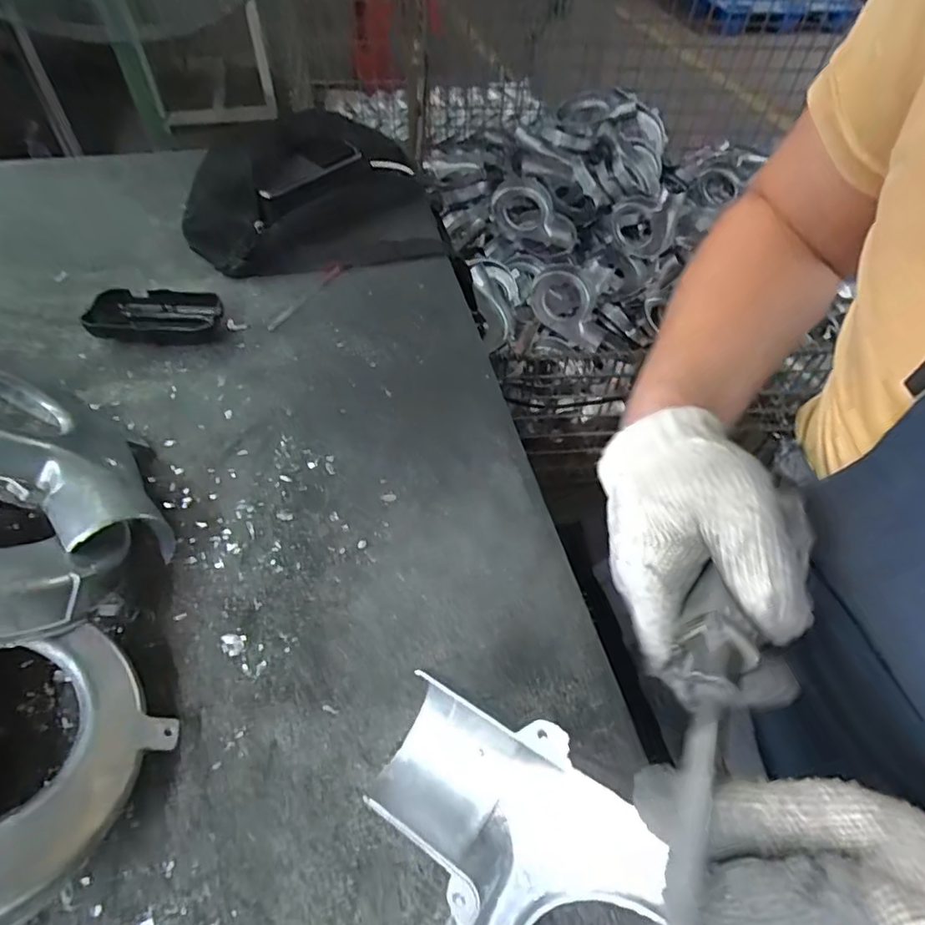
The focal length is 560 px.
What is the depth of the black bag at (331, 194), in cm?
61.0
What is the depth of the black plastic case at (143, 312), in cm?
49.5
